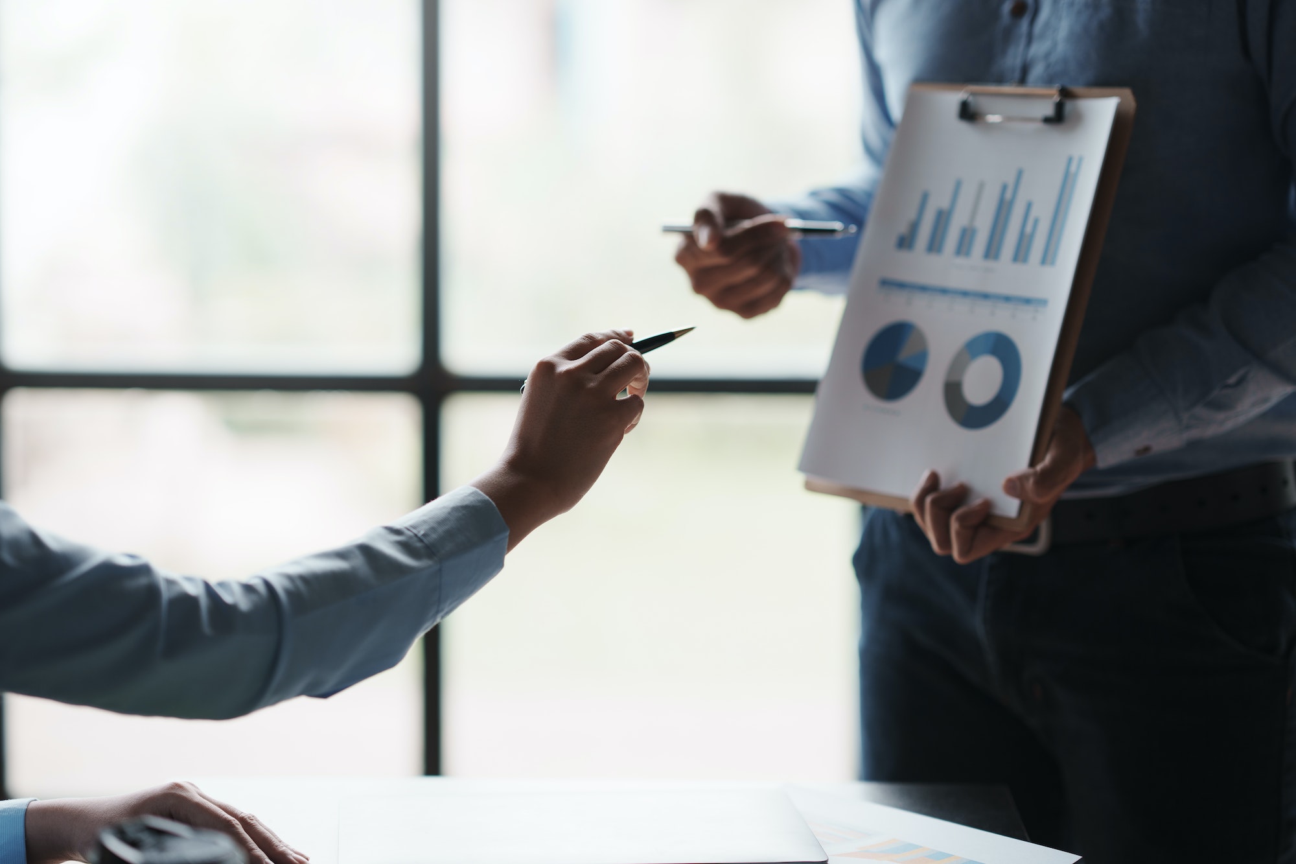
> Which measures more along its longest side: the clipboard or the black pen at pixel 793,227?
The clipboard
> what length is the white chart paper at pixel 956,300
0.293 meters
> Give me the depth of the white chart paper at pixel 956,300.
0.987 meters
